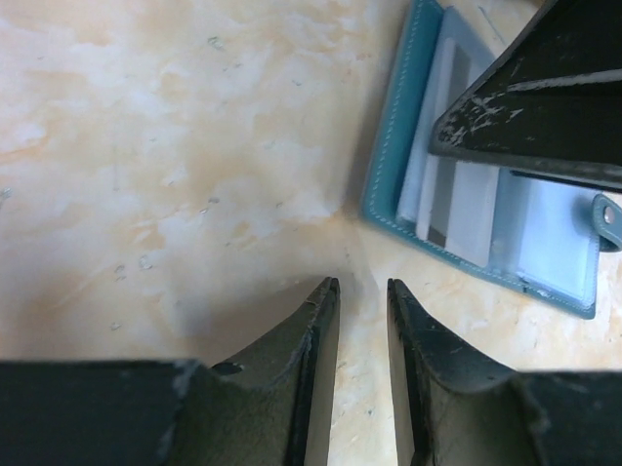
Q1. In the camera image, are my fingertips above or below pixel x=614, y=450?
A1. In the camera image, the fingertips are above pixel x=614, y=450.

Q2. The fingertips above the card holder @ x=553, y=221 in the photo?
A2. No.

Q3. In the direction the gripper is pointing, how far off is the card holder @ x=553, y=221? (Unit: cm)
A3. That'd be 5.7 cm.

